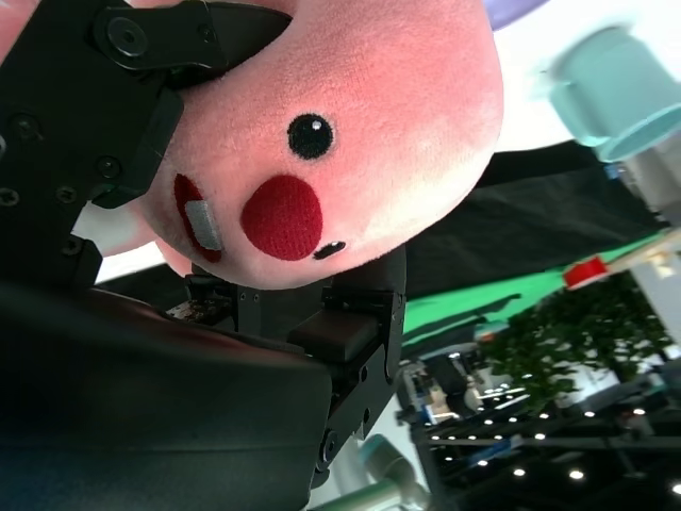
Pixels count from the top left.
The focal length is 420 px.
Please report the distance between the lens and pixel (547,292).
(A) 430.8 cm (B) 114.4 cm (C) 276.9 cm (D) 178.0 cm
(B) 114.4 cm
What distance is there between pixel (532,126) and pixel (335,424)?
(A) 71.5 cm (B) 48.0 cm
(B) 48.0 cm
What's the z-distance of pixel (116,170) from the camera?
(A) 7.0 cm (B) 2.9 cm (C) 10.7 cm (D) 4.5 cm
(A) 7.0 cm
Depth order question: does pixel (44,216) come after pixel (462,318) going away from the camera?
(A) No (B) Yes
(A) No
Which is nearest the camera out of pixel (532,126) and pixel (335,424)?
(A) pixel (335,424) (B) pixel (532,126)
(A) pixel (335,424)
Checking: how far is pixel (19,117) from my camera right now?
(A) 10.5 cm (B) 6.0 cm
(B) 6.0 cm
